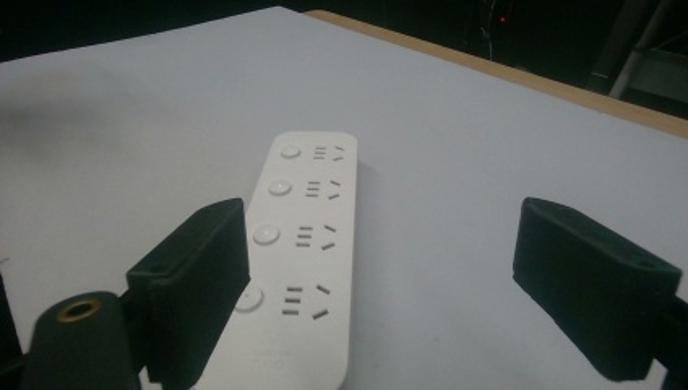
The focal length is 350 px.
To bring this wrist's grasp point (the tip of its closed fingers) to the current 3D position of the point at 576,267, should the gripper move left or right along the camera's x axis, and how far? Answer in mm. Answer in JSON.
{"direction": "right", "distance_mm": 41}

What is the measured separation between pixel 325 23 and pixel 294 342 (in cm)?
58.7

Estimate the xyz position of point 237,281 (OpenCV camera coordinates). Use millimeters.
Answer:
(-27, 22, 90)

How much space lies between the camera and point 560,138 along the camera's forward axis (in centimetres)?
34.3

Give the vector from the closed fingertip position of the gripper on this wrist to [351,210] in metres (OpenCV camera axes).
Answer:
(-0.004, 0.001, 0.105)

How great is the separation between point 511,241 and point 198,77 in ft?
1.319

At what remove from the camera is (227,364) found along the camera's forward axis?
5.84 inches

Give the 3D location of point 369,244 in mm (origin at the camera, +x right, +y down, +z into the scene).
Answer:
(18, 33, 240)

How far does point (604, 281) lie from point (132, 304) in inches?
3.53

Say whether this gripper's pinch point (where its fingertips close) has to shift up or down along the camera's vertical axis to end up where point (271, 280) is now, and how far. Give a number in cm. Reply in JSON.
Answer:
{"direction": "down", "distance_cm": 3.5}

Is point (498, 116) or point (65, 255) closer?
point (65, 255)

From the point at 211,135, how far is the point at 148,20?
1.352ft

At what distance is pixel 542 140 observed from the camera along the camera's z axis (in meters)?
0.339

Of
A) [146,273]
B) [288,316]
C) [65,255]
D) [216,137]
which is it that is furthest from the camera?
[216,137]

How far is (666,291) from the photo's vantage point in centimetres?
6.2

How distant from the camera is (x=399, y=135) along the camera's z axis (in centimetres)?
34.4

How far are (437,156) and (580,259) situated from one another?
25.1cm

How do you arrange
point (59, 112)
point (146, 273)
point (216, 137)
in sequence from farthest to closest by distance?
1. point (59, 112)
2. point (216, 137)
3. point (146, 273)

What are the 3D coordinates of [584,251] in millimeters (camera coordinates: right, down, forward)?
(51, 12, 73)

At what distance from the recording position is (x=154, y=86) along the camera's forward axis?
419 millimetres

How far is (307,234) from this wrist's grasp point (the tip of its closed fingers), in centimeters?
9.6

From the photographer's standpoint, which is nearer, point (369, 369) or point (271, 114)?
point (369, 369)

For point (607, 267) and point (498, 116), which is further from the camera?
point (498, 116)

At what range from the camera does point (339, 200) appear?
8.84 inches

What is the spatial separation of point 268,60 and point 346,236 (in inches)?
14.44

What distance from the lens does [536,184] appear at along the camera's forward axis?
0.955 ft

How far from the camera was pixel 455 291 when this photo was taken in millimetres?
213
